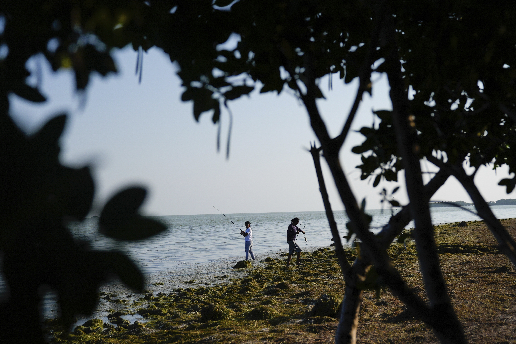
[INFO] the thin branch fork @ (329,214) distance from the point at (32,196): 2.36 metres
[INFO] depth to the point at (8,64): 3.11 metres
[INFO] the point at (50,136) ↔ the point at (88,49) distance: 0.73 metres
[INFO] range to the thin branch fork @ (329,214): 3.74 metres
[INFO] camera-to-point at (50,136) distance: 2.94 metres
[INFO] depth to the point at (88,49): 3.15 metres
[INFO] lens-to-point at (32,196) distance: 2.88 metres
